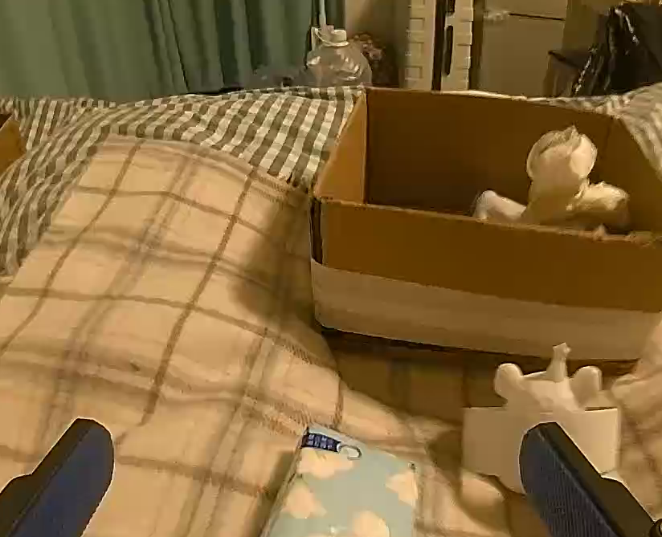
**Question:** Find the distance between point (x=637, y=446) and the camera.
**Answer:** about 22.2 cm

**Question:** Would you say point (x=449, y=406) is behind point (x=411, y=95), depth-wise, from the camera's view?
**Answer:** no

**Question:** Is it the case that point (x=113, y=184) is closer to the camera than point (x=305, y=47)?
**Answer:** yes

